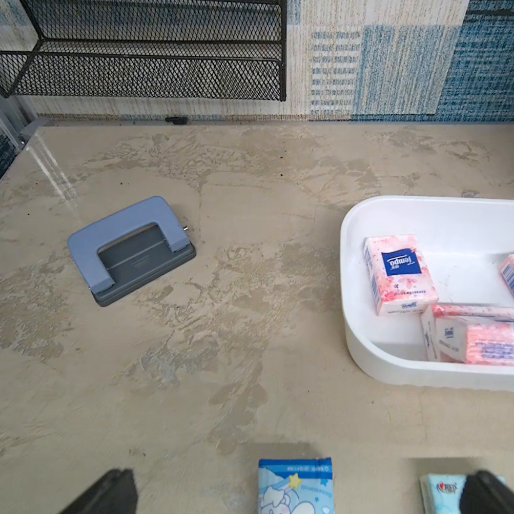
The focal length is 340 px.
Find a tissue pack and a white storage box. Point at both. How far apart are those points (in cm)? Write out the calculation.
Tissue pack: at (404, 291), depth ≈ 30.4 cm
White storage box: at (468, 231), depth ≈ 34.0 cm
Offset in the image plane ≈ 9.3 cm
Depth offset = 34.0 − 30.4 = 3.6 cm
Distance = √(offset in the image plane² + depth offset²) = √(9.3² + 3.6²) = 10.0 cm
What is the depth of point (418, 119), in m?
0.531
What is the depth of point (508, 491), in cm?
8.3
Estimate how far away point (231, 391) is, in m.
0.288
